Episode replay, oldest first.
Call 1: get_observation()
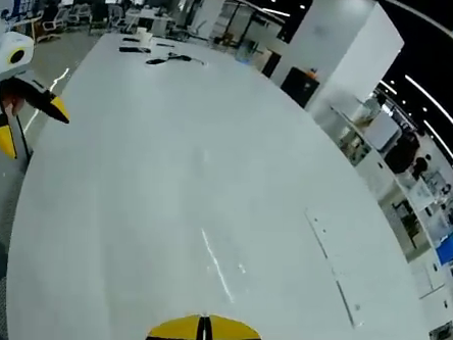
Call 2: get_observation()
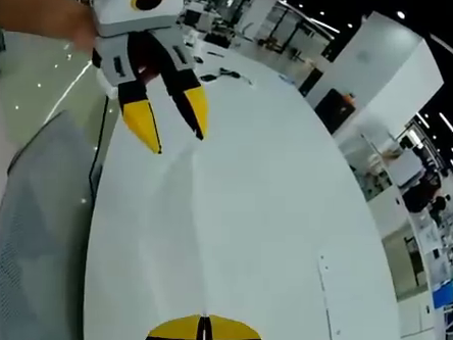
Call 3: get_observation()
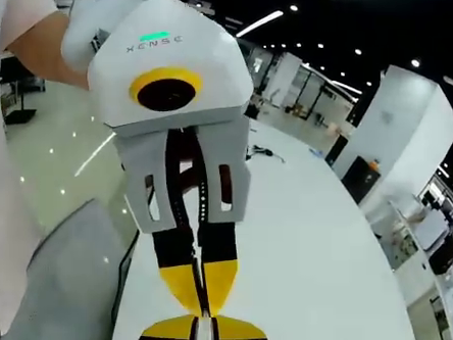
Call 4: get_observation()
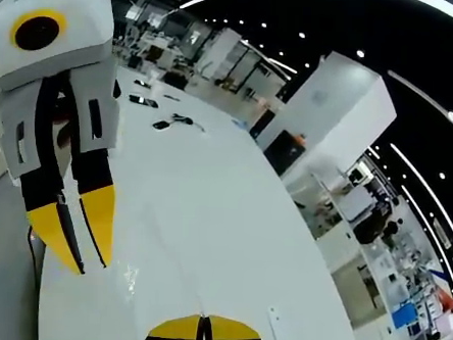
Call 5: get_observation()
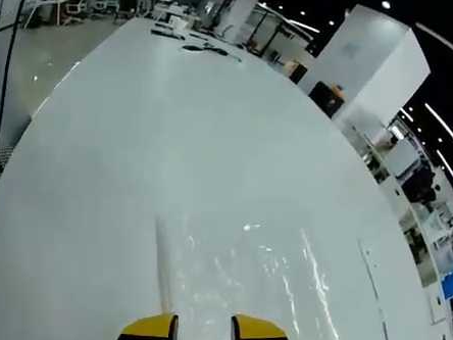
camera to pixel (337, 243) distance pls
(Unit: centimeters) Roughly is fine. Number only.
32
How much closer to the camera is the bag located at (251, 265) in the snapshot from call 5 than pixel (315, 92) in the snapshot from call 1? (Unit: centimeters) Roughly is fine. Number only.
228
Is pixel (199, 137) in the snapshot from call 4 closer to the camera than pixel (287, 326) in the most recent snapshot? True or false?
false
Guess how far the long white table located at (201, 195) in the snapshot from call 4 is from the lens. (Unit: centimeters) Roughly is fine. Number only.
74
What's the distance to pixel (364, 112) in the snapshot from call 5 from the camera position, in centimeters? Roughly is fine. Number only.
235
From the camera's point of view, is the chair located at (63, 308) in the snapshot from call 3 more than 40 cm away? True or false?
false
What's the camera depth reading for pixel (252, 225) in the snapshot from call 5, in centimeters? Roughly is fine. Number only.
25
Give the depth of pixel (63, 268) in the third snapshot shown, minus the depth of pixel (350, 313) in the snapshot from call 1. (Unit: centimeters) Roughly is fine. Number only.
-11
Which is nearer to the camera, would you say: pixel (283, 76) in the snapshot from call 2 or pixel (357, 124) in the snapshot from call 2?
pixel (283, 76) in the snapshot from call 2
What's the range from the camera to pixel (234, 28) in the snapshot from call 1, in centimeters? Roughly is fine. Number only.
518
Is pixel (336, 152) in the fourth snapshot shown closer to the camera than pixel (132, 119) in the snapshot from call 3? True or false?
false
